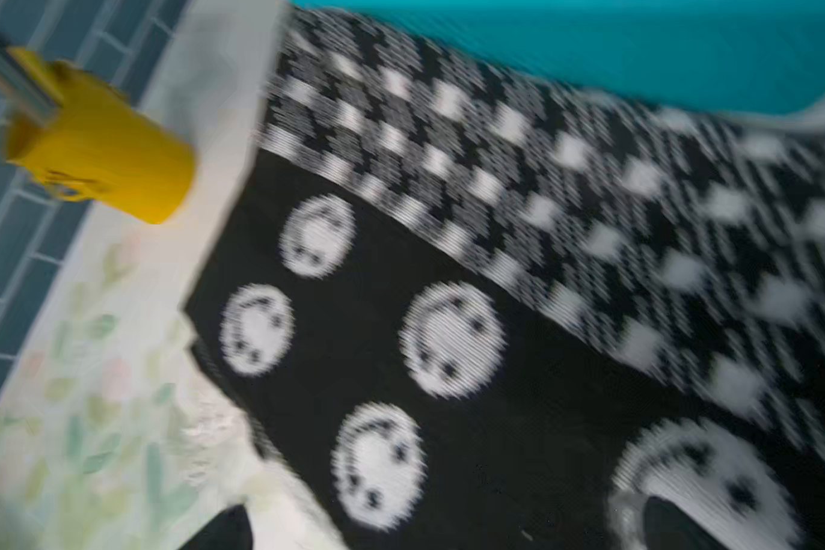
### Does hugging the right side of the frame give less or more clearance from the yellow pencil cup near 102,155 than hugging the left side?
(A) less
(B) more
(B)

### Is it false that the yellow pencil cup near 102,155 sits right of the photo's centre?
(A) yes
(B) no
(A)

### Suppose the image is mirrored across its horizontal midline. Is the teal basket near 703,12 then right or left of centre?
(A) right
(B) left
(A)

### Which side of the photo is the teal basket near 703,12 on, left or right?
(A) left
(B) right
(B)

